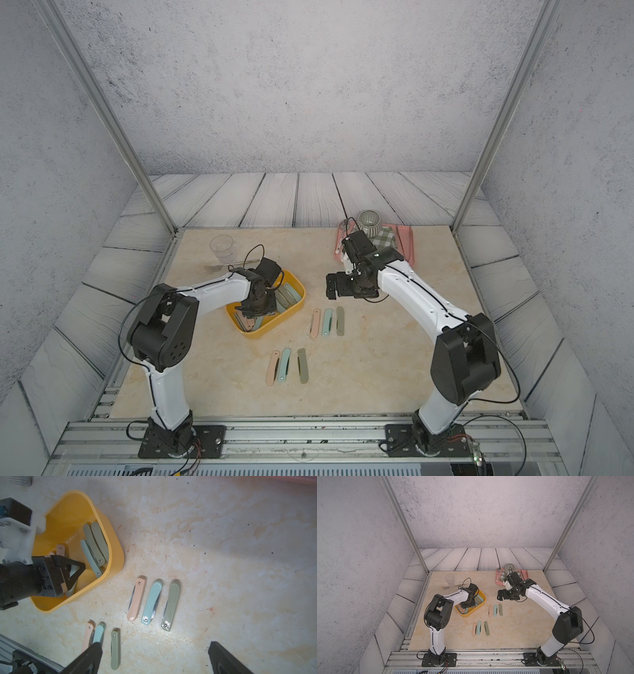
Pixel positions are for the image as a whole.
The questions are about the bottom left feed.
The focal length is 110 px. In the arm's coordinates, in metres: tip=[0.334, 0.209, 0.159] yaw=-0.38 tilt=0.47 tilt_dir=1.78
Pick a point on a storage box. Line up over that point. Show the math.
Storage box: pixel (115, 551)
Going straight down, the gripper lands at: (175, 601)
Gap right in the picture ≈ -0.106 m
Gap up in the picture ≈ 0.091 m
Picture right, in the arm's axes = (cos(yaw), sin(yaw)) = (cos(-0.38), sin(-0.38)) = (0.929, -0.371)
Picture up, in the arm's axes = (-sin(yaw), cos(yaw)) = (0.371, 0.929)
Move = gap right × picture right + gap up × picture up = -0.106 × (0.929, -0.371) + 0.091 × (0.371, 0.929) = (-0.065, 0.124) m
Goal = tip + move = (0.334, 0.209) + (-0.065, 0.124) = (0.269, 0.333) m
Length of the move = √((-0.065)² + 0.124²) = 0.140 m
Lined up already (within 0.02 m)? 0.140 ≥ 0.02, so no
